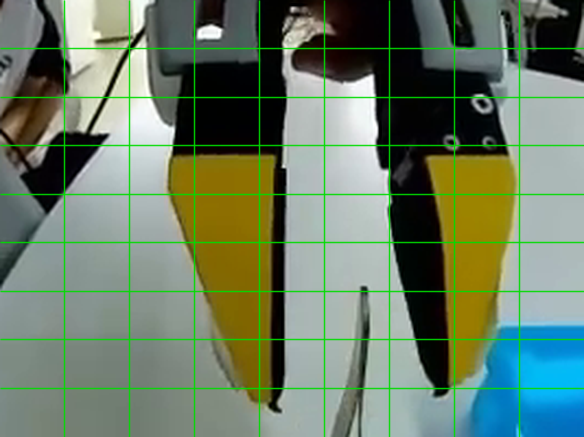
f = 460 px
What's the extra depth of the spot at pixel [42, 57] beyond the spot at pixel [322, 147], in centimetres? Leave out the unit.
36.2
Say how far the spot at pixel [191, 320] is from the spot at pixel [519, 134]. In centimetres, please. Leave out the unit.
40.5
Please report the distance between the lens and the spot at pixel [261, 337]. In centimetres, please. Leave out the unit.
8.1
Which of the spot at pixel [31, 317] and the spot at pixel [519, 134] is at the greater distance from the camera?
spot at pixel [519, 134]
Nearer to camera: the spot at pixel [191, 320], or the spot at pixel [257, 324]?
spot at pixel [257, 324]
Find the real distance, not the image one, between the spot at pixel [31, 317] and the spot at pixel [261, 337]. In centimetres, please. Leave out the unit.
23.1
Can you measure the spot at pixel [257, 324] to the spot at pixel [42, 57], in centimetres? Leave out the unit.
91.7
